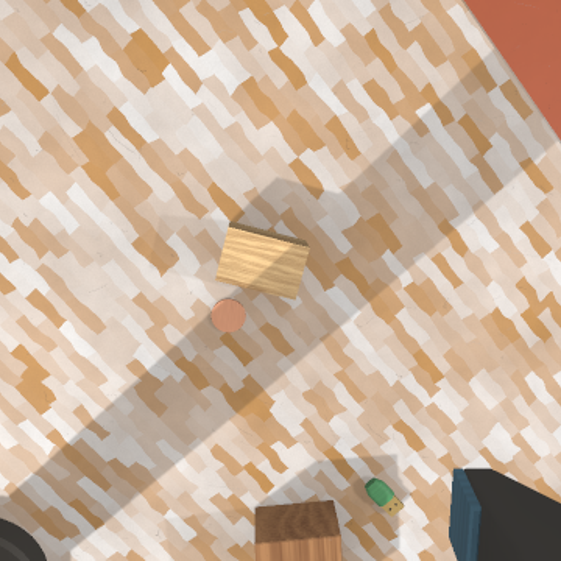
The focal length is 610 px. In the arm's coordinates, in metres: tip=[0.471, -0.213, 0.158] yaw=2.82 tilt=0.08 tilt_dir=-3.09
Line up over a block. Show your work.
Block: pixel (262, 261)
Spot straight below the gripper: (242, 275)
Gap right in the image ≈ 0.013 m
Gap up in the image ≈ 0.009 m
Image right, in the arm's axes = (cos(yaw), sin(yaw)) = (cos(2.82), sin(2.82)) = (-0.949, 0.316)
Image up, in the arm's axes = (-sin(yaw), cos(yaw)) = (-0.316, -0.949)
Move = gap right · image right + gap up · image up = 0.013 · (-0.949, 0.316) + 0.009 · (-0.316, -0.949) = (-0.015, -0.004) m
Target = tip + move = (0.471, -0.213) + (-0.015, -0.004) = (0.456, -0.217) m
Distance to move = √((-0.015)² + (-0.004)²) = 0.016 m
Lined up already (within 0.02 m)? 0.016 < 0.02, so yes
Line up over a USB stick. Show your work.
USB stick: pixel (384, 496)
Spot straight below the gripper: (242, 275)
Gap right in the image ≈ 0.094 m
Gap up in the image ≈ -0.161 m
Image right, in the arm's axes = (cos(yaw), sin(yaw)) = (cos(2.82), sin(2.82)) = (-0.949, 0.316)
Image up, in the arm's axes = (-sin(yaw), cos(yaw)) = (-0.316, -0.949)
Move = gap right · image right + gap up · image up = 0.094 · (-0.949, 0.316) + (-0.161) · (-0.316, -0.949) = (-0.038, 0.182) m
Target = tip + move = (0.471, -0.213) + (-0.038, 0.182) = (0.433, -0.031) m
Distance to move = √((-0.038)² + 0.182²) = 0.186 m
Lined up already (within 0.02 m)? 0.186 ≥ 0.02, so no
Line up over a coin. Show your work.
Coin: pixel (228, 315)
Spot straight below the gripper: (242, 275)
Gap right in the image ≈ -0.009 m
Gap up in the image ≈ -0.032 m
Image right, in the arm's axes = (cos(yaw), sin(yaw)) = (cos(2.82), sin(2.82)) = (-0.949, 0.316)
Image up, in the arm's axes = (-sin(yaw), cos(yaw)) = (-0.316, -0.949)
Move = gap right · image right + gap up · image up = -0.009 · (-0.949, 0.316) + (-0.032) · (-0.316, -0.949) = (0.019, 0.028) m
Target = tip + move = (0.471, -0.213) + (0.019, 0.028) = (0.490, -0.185) m
Distance to move = √(0.019² + 0.028²) = 0.034 m
Lined up already (within 0.02 m)? 0.034 ≥ 0.02, so no
